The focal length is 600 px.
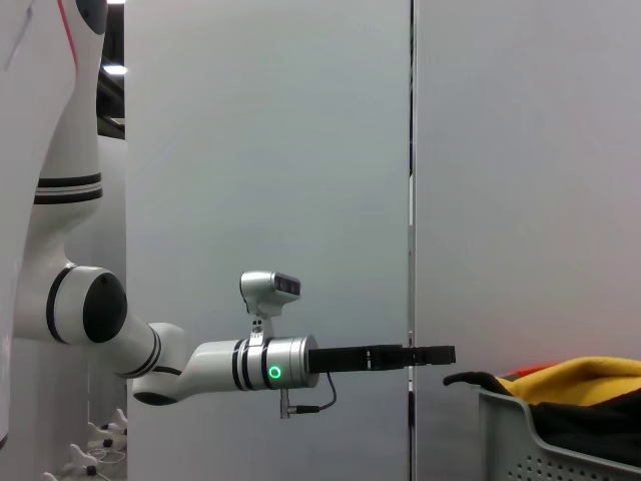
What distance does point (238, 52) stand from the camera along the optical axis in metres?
0.81

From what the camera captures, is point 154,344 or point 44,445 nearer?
point 154,344

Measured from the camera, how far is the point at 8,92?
0.31 m

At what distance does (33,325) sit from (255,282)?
21.7 centimetres

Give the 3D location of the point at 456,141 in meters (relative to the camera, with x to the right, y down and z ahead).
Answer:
(0.165, -0.129, 0.779)

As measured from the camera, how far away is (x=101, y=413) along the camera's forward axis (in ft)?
8.86

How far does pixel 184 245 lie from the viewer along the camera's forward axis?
821 millimetres

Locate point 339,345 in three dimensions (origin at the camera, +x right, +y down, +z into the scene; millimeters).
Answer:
(15, 135, 796)

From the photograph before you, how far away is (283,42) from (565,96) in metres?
0.37

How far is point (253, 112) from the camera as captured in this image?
31.96 inches

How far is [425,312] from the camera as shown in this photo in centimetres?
78.3

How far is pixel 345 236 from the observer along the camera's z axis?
2.609 ft

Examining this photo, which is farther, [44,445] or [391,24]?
[44,445]

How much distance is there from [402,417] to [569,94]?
46.1cm

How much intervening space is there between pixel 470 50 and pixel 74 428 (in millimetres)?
2314

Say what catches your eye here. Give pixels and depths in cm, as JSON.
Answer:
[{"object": "towel", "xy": [591, 376], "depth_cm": 66.3}, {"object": "dark cloth", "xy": [581, 422], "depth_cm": 53.6}]

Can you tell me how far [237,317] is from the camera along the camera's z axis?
0.81 metres

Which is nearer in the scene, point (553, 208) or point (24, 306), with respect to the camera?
point (24, 306)
